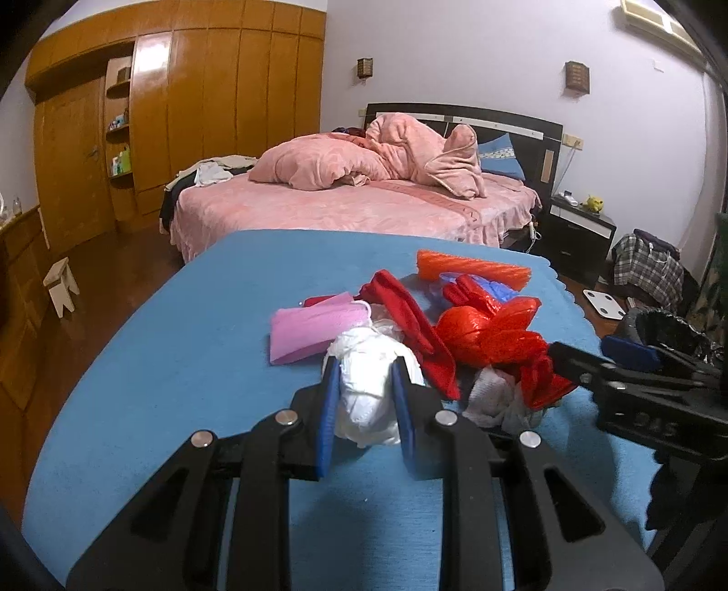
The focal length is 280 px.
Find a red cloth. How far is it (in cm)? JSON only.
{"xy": [436, 360], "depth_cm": 20.3}
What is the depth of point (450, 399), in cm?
19.3
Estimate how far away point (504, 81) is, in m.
1.519
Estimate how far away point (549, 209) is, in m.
1.479
